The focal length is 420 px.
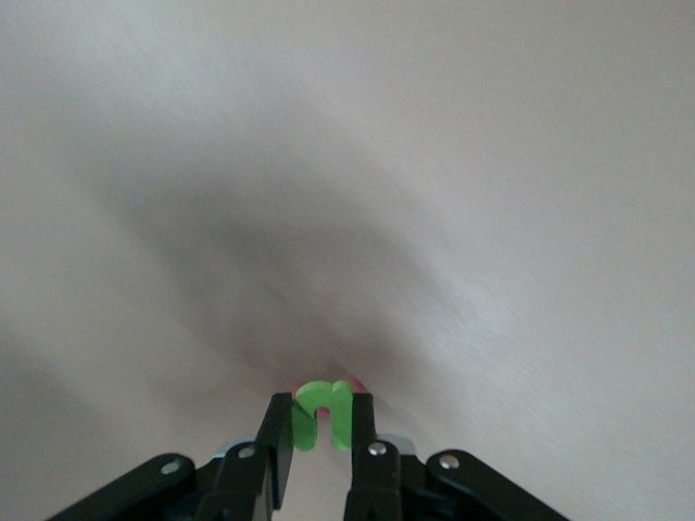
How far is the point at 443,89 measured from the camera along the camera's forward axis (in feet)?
0.60

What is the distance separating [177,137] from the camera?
0.18 m

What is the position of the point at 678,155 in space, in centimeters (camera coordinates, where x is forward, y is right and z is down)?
(18.0, 14.2, -4.6)

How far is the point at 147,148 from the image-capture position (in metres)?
0.18

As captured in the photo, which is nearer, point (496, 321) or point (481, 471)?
point (481, 471)

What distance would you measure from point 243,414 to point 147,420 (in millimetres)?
43

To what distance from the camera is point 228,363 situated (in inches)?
7.25

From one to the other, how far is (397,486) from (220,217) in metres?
0.13

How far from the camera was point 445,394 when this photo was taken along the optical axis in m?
0.18

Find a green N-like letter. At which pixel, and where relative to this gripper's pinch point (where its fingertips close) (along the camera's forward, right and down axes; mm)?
(342, 416), offset (-11, 8, -4)

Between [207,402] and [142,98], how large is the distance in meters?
0.14

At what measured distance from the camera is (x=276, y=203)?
183mm

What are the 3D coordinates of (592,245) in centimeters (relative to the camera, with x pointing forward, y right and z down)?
(18.1, 10.5, -0.7)

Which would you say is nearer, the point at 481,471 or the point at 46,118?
the point at 481,471

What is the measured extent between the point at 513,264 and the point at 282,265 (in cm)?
10.0

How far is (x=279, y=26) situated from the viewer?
18.2 cm

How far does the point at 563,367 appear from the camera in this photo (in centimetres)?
18.2
